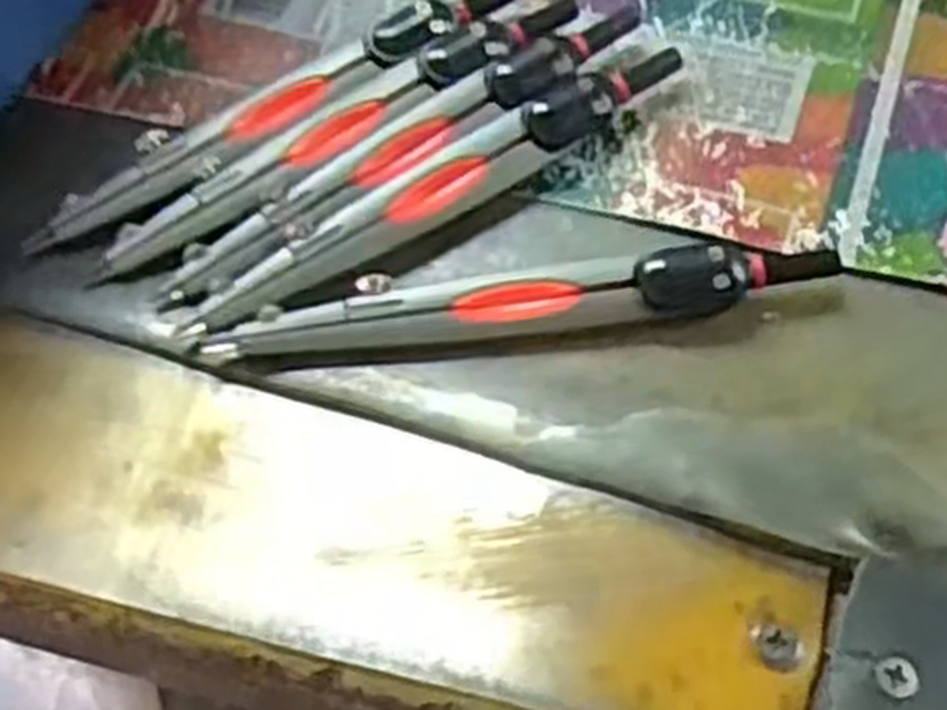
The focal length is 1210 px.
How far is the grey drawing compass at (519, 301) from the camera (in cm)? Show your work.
Opposite edges: (198, 357), (839, 260)
Physical size ≈ 13.6 cm
Size in the image = sqrt((839 - 198)^2 + (357 - 260)^2) = 648 px
Distance = focal length * physical size / size in the image = 1210 * 13.6 / 648 = 25.4 cm
